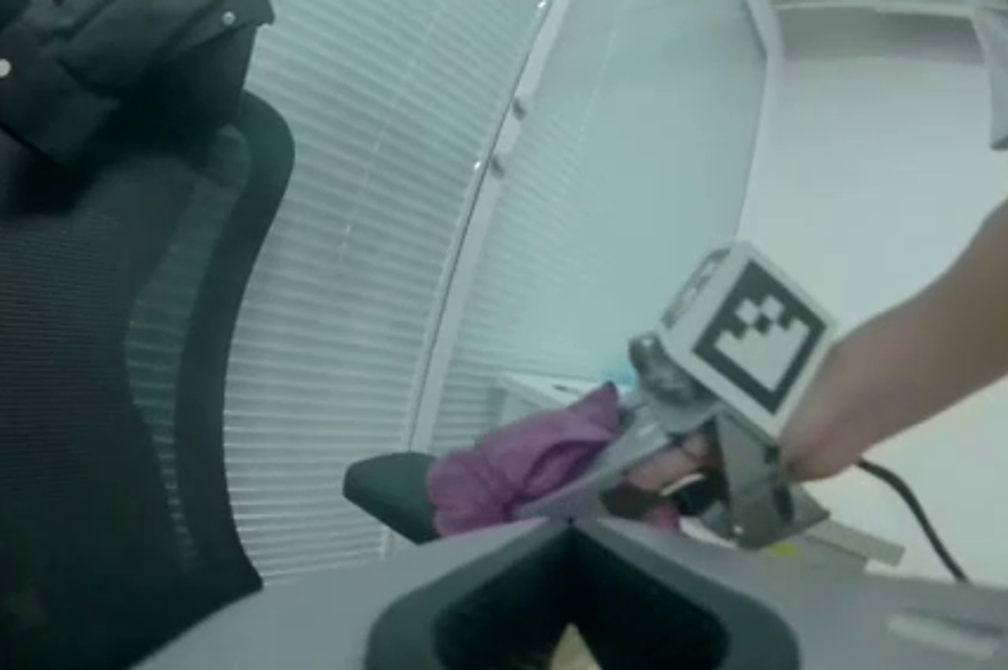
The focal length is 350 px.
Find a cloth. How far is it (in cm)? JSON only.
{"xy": [529, 465], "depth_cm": 17.6}
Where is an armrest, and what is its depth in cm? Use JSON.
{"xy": [397, 489], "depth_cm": 20.8}
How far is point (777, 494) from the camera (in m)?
0.169
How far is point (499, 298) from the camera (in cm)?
62.0
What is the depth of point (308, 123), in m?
0.350
